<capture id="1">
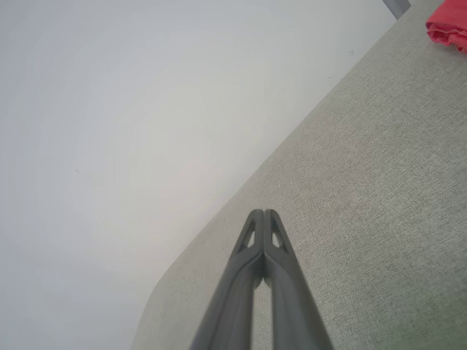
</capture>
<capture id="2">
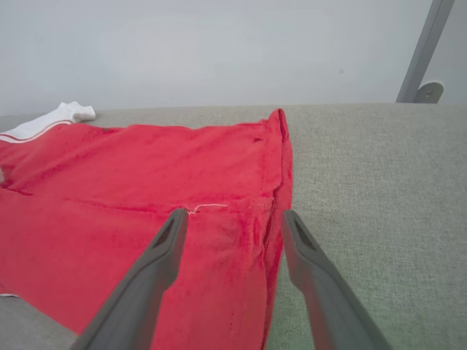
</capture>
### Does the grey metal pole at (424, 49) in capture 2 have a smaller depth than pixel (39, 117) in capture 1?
yes

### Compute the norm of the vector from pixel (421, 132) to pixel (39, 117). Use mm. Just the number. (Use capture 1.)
604

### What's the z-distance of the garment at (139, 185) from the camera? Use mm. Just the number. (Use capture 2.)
223

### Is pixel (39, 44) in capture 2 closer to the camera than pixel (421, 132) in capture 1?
no

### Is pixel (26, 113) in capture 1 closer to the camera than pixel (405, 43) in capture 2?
no

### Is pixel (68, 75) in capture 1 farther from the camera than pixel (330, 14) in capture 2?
yes

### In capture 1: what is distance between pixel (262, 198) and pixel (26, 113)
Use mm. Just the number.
470

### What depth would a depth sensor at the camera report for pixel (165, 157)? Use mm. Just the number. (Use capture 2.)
242

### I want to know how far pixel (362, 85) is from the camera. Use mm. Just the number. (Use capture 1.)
288

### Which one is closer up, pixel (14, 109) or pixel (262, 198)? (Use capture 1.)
pixel (262, 198)

